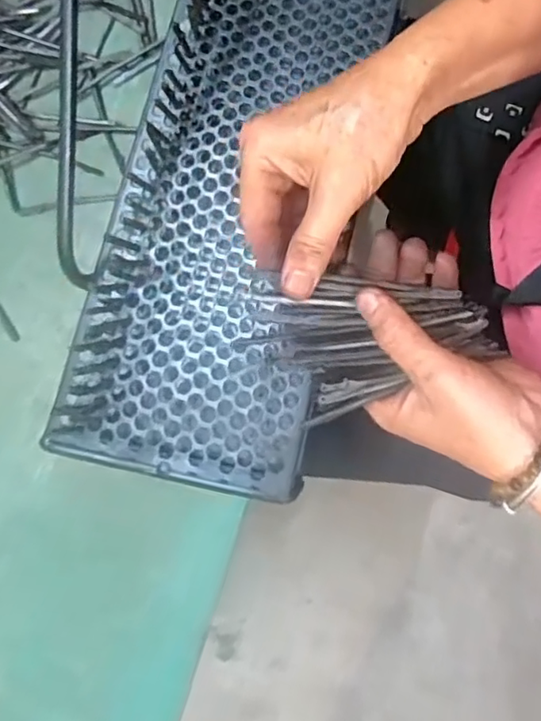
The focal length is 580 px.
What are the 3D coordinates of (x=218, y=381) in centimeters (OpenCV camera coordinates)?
(-2.4, 0.2, 35.1)

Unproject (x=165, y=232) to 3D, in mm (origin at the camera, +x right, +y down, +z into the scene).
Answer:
(-59, -85, 355)

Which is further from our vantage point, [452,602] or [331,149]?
[452,602]

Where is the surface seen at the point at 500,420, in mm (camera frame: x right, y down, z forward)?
(109, 22, 268)

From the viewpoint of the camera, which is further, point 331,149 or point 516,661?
point 516,661

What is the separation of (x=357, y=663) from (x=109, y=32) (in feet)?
3.357

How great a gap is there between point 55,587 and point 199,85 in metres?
0.342

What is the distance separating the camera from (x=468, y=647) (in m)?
1.037

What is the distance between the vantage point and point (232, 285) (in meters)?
0.349

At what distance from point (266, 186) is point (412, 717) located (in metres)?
1.057

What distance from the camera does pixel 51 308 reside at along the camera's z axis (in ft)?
1.483

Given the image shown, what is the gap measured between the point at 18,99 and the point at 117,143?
0.277 feet

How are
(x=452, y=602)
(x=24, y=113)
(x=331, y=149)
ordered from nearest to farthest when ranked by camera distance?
(x=331, y=149)
(x=24, y=113)
(x=452, y=602)

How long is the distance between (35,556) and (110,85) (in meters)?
0.335

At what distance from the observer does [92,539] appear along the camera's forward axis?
46.4 centimetres

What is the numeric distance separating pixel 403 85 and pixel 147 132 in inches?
6.91

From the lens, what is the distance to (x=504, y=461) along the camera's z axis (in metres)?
0.273

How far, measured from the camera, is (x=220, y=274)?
350 millimetres

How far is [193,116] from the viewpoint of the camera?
345mm

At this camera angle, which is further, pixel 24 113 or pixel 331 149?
pixel 24 113

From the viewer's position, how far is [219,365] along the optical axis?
1.154ft

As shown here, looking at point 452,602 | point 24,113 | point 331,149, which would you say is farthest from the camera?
point 452,602

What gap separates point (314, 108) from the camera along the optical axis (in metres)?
0.247
